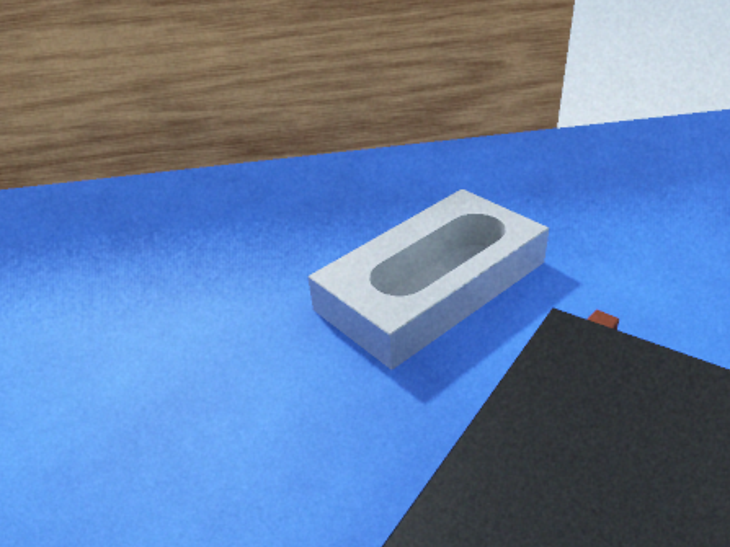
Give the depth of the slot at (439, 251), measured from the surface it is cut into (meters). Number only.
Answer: 0.02
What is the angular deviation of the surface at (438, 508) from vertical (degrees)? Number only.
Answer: 90
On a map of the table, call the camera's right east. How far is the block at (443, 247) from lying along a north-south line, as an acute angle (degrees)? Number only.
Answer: 52
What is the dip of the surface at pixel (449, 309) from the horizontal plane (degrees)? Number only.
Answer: 90
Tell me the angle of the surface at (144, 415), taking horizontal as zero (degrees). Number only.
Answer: 0
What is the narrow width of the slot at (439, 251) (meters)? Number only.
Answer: 0.03
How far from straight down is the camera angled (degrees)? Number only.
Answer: 52
